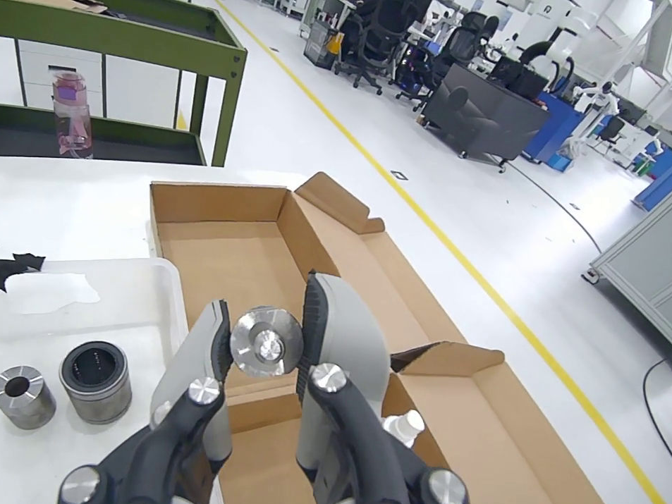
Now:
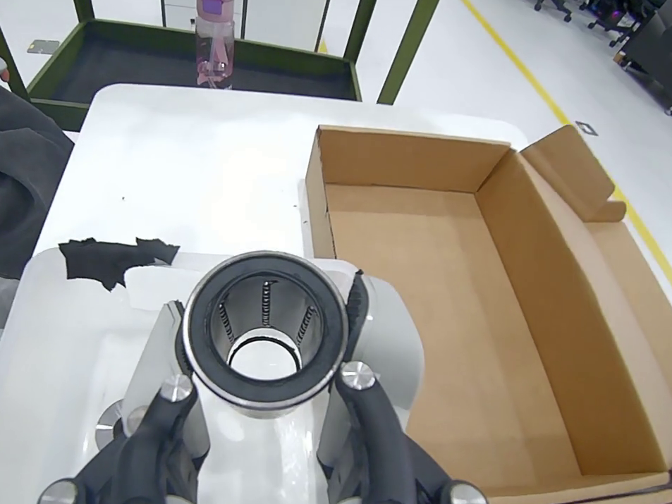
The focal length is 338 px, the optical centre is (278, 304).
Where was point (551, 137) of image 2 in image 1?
[312, 180]
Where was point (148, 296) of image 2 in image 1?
[25, 300]
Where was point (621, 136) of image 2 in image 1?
[427, 178]
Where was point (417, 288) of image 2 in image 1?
[236, 284]
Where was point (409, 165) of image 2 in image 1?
[223, 205]
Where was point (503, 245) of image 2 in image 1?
[294, 251]
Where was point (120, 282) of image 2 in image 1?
[2, 288]
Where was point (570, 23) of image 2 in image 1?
[382, 96]
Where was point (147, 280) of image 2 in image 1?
[24, 285]
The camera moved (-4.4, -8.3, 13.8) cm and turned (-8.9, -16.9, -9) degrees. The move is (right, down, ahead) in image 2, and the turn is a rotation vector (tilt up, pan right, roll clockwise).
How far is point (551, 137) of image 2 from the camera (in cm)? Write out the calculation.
In image 1: (312, 180)
Lens distortion: too large to triangulate
Depth ≈ 32.9 cm
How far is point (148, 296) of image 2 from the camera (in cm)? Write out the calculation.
In image 1: (25, 300)
Lens distortion: small
With the camera's turn undone = (25, 300) rotated by (8.9, 16.9, 9) degrees = (159, 224)
Disparity in y = 224 - 296 = -72 px
Pixels from centre = 224 - 304 = -80 px
Depth = (focal length · move down - pixels from centre · move ahead) / disparity = (338 · (-8.3) - (-80) · 13.8) / (-72) = (-2805.4 - (-1104)) / (-72) = -1701.4 / (-72) = 23.6 cm
